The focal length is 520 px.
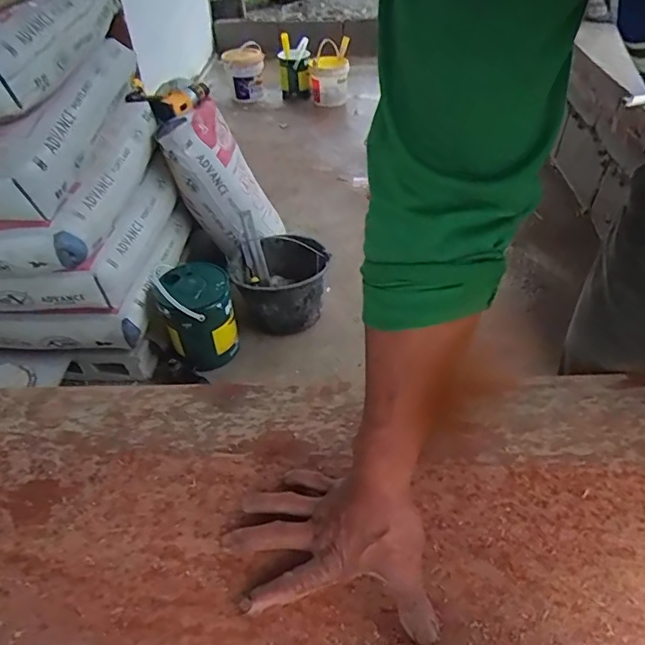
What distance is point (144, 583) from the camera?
1.396 ft

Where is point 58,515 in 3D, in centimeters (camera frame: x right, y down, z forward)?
(-24.0, 17.5, 47.6)

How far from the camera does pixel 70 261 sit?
98.9 centimetres

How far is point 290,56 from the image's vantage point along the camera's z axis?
253.1 centimetres

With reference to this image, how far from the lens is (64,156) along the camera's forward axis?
92.4 cm

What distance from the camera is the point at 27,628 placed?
1.330ft

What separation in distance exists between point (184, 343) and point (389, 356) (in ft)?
3.14

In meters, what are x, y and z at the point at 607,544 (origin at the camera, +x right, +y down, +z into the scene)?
(0.228, 0.178, 0.418)

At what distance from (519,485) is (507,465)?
2.1 cm

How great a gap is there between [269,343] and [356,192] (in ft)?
2.84

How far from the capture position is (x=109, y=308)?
3.759ft

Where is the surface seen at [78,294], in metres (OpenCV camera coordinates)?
(-0.512, -0.059, 1.099)

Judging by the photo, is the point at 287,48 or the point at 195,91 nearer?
the point at 195,91

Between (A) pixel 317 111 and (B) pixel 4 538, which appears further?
(A) pixel 317 111

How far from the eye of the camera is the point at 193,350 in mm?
1257

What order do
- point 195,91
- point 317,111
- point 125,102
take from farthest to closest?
point 317,111 > point 195,91 > point 125,102

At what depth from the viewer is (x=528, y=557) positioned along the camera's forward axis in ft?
1.36

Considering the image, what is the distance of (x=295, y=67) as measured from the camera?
257.8 cm

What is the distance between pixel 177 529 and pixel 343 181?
177.8cm

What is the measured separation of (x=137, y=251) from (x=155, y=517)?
0.86 metres

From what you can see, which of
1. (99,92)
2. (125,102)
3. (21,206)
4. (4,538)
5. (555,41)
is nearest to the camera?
(555,41)

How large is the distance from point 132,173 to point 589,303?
1016 millimetres

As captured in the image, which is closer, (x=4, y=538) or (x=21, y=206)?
(x=4, y=538)
